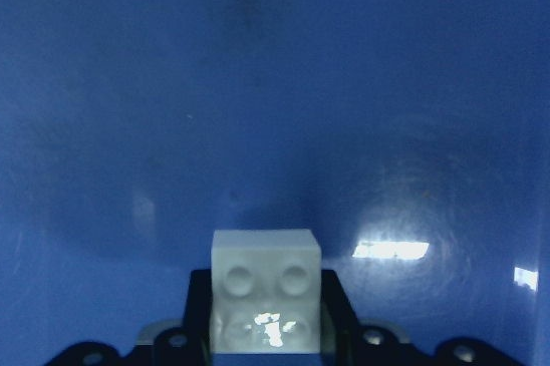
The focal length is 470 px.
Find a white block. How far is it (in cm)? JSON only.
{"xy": [265, 271], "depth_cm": 14.0}
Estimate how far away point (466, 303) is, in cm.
17.4
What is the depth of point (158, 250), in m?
0.17
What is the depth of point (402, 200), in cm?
16.9
